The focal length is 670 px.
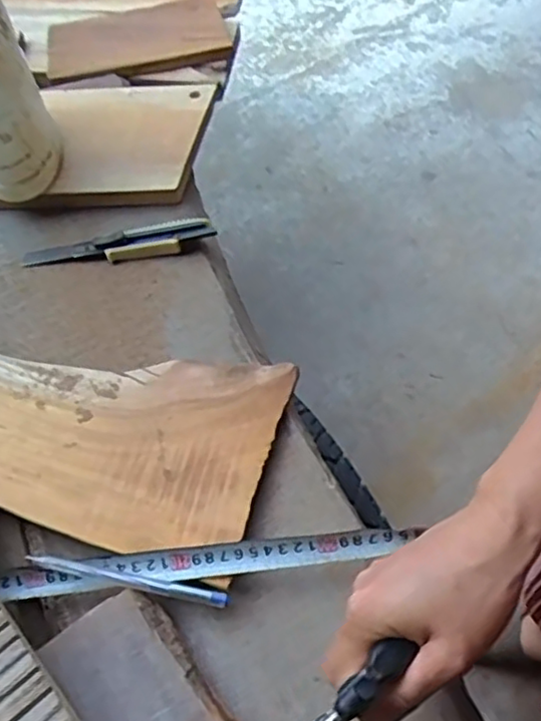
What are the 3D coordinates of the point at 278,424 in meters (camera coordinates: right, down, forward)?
(0.006, 0.049, 0.516)

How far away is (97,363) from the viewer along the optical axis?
1.874 feet

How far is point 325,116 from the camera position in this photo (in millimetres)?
1726

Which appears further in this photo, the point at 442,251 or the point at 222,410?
the point at 442,251

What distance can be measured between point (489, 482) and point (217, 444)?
21.0cm

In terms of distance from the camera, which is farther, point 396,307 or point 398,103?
point 398,103

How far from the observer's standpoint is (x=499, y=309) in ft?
4.465

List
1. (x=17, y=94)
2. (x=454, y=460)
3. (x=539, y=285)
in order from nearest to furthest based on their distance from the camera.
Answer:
(x=17, y=94)
(x=454, y=460)
(x=539, y=285)

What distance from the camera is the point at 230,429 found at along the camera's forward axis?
511 mm

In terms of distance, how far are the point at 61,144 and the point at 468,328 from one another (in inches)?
35.79

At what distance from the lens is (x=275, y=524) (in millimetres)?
476

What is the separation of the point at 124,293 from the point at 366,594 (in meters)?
0.373

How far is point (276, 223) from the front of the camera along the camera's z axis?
152.6cm

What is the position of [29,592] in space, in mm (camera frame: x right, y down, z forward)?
(-160, 154, 445)

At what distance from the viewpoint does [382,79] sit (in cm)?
179.6

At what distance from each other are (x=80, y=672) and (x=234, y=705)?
9.7 cm

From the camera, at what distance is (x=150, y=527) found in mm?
462

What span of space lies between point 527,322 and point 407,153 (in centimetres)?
53.9

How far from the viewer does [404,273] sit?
4.727ft

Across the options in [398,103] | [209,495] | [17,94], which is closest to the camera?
[209,495]

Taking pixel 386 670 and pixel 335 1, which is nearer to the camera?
pixel 386 670

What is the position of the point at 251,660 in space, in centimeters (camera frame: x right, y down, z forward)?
(-1.2, 19.4, 43.3)

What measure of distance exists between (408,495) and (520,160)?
891mm
